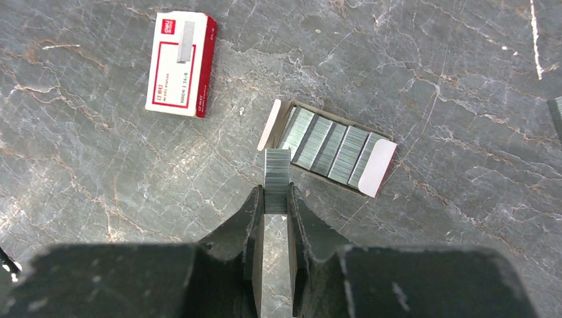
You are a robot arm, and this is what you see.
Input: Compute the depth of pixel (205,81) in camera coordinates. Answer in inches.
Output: Close to 7.8 inches.
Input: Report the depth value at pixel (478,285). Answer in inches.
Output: Maybe 1.2 inches.
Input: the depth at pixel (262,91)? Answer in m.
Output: Roughly 0.199 metres from the viewpoint.
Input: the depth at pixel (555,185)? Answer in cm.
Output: Pixel (555,185) sits about 17.2 centimetres away.
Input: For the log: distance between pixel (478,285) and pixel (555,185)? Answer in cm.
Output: ~20.3 centimetres
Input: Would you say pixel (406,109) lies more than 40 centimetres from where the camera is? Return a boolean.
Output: false
